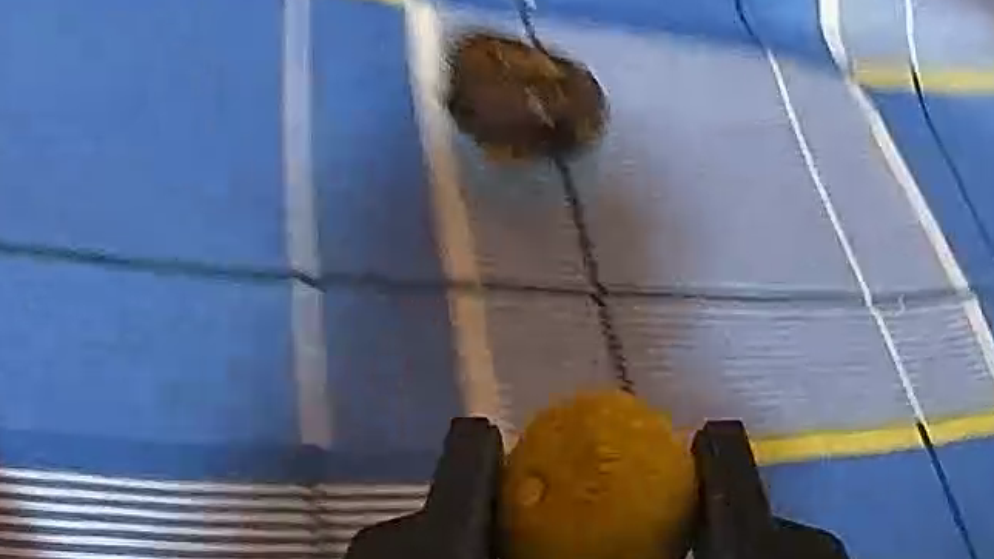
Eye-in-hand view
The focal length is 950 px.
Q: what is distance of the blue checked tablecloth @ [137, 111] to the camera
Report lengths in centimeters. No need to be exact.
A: 22 centimeters.
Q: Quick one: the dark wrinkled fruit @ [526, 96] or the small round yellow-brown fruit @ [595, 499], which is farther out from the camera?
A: The dark wrinkled fruit.
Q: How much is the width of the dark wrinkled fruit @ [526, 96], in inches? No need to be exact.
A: 2 inches.
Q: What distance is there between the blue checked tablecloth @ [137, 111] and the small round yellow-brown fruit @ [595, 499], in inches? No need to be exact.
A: 7 inches.
